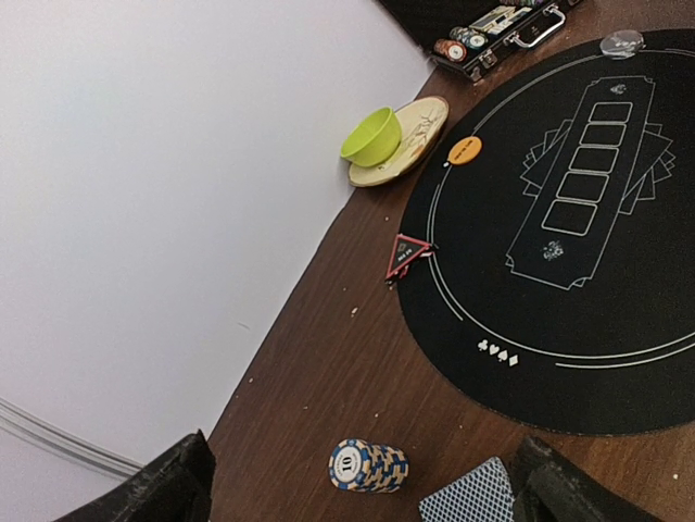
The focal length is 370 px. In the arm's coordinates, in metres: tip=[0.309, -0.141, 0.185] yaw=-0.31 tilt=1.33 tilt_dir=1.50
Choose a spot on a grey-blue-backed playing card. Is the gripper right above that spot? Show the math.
Grey-blue-backed playing card: pixel (467, 500)
Where the gripper would land: (545, 501)
Gap right in the image ≈ -0.048 m
Gap up in the image ≈ 0.012 m
Image right, in the arm's axes = (cos(yaw), sin(yaw)) = (cos(-0.31), sin(-0.31)) = (0.952, -0.305)
Image up, in the arm's axes = (-sin(yaw), cos(yaw)) = (0.305, 0.952)
Move = gap right · image right + gap up · image up = -0.048 · (0.952, -0.305) + 0.012 · (0.305, 0.952) = (-0.042, 0.026) m
Target = tip + move = (0.309, -0.141) + (-0.042, 0.026) = (0.267, -0.115) m
Distance to move = √((-0.042)² + 0.026²) = 0.049 m
Lined up (within 0.02 m)? 0.049 ≥ 0.02, so no
